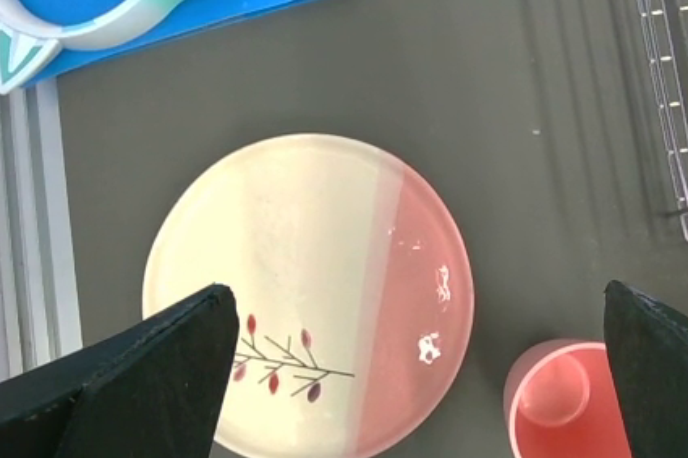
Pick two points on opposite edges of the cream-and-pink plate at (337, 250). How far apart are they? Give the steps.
True size ≈ 21.0 cm
Edge pixels: (233, 152), (398, 440)
Size in pixels = sqrt((398 - 233)^2 + (440 - 152)^2) = 332 px
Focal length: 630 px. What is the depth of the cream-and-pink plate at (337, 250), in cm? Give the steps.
Distance from the camera = focal length * true size / size in pixels = 630 * 21.0 / 332 = 39.8 cm
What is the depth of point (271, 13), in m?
0.43
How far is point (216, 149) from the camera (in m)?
0.42
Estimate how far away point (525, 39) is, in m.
0.42
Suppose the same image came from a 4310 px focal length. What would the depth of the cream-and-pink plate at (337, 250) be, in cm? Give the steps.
Distance from the camera = focal length * true size / size in pixels = 4310 * 21.0 / 332 = 272.6 cm
